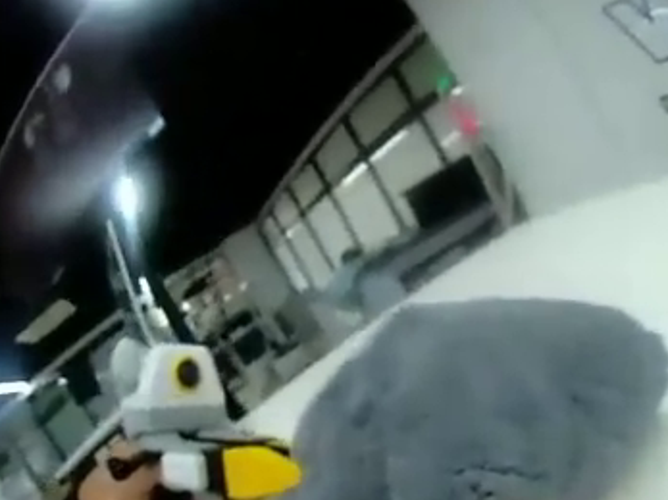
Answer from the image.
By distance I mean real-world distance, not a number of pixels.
est. distance the spot at (280, 466) to the spot at (349, 160): 4.69 m
nearer of the spot at (543, 125) and the spot at (349, 160): The spot at (543, 125)
camera depth of the spot at (280, 466): 0.19 m
farther of the spot at (322, 152) and the spot at (370, 304): The spot at (322, 152)
measured depth of the spot at (264, 245): 6.19 m
distance camera to the spot at (590, 483): 0.10 m
